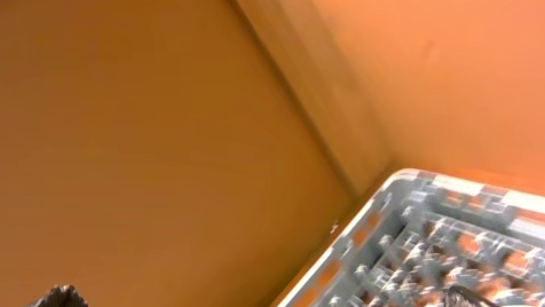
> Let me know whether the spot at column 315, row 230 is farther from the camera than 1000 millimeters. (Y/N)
N.
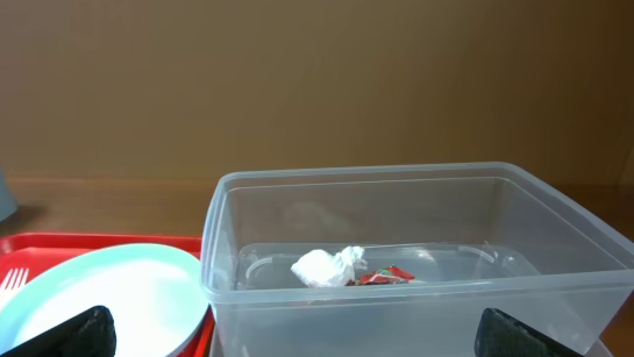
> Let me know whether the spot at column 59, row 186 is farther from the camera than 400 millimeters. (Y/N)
Y.
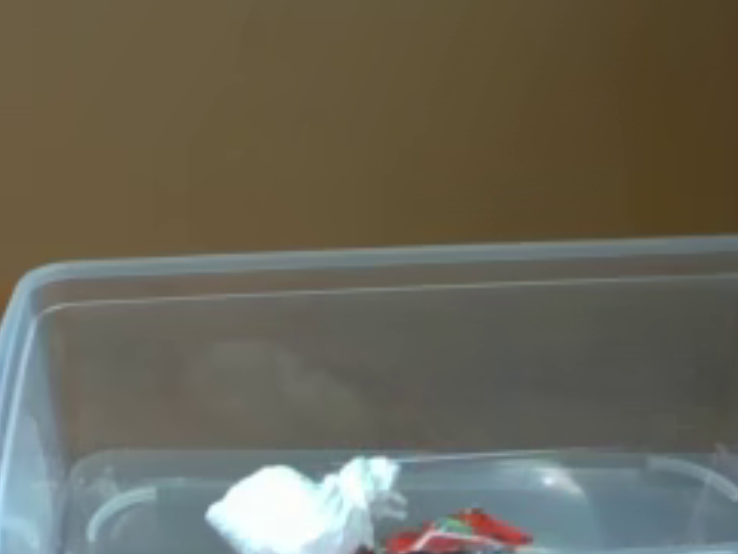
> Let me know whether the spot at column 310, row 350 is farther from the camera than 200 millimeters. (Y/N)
Y.
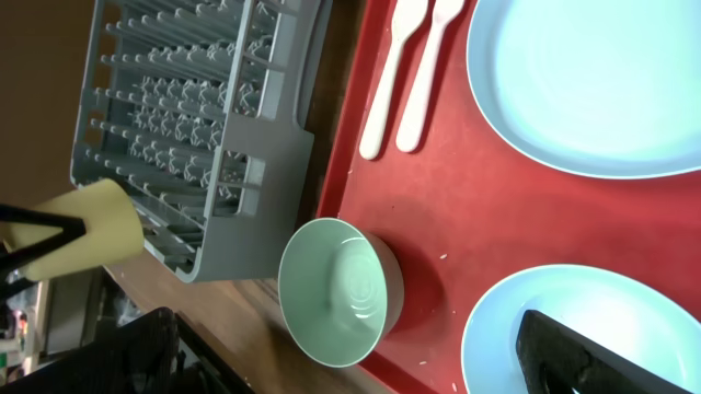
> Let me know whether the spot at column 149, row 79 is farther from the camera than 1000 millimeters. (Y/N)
N.
